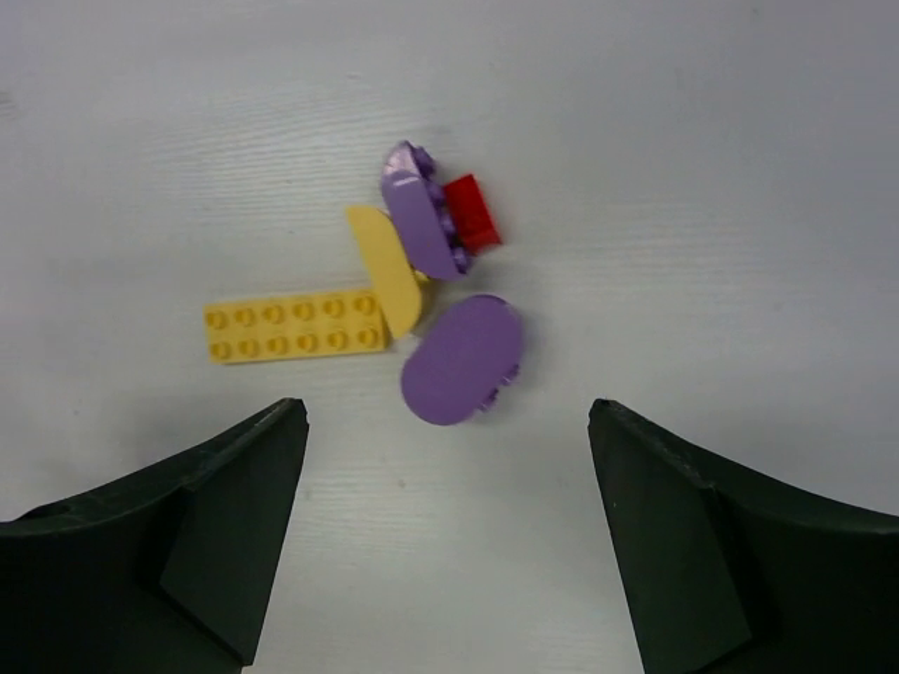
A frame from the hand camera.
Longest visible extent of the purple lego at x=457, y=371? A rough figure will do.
~6 cm

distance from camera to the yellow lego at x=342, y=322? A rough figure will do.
~27 cm

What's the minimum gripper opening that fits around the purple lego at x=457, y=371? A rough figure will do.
~4 cm

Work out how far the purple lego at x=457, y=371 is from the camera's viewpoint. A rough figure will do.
~24 cm

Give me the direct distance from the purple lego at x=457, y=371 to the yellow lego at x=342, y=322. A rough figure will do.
~7 cm

